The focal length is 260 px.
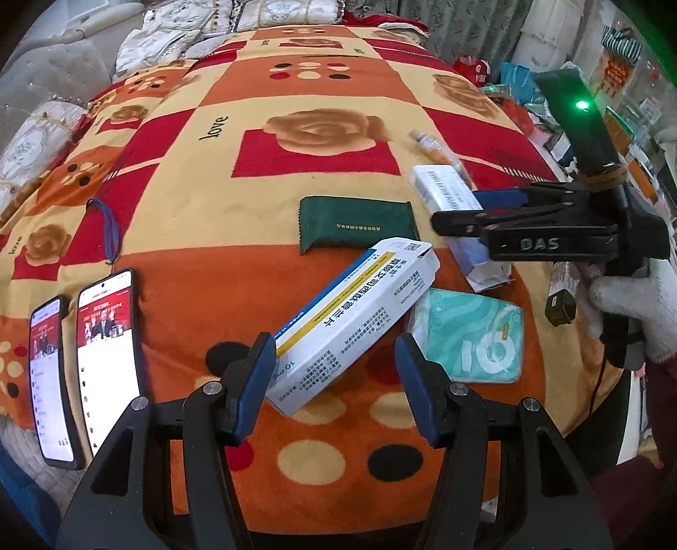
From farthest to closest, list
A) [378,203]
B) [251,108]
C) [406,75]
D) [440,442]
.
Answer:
[406,75]
[251,108]
[378,203]
[440,442]

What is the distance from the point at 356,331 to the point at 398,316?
2.6 cm

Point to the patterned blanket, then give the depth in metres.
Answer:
(339, 85), 0.327 metres

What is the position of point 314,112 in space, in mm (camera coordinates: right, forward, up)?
(-26, 278, 204)

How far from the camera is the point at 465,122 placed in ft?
1.020

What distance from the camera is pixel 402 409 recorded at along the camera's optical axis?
0.458 feet

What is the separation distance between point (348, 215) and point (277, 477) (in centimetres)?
18.5

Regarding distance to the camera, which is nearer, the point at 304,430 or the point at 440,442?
the point at 440,442

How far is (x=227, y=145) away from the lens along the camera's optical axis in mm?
243

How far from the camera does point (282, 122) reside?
265 mm

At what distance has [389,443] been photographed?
130 mm

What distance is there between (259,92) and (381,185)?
0.261 meters

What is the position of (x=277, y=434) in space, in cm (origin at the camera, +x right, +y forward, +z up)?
(-3.4, 12.9, -9.2)

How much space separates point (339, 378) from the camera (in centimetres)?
14.8

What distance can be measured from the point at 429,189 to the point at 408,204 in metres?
0.022

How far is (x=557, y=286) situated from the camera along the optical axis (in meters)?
0.177

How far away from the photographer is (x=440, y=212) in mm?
175

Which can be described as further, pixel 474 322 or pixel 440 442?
pixel 474 322
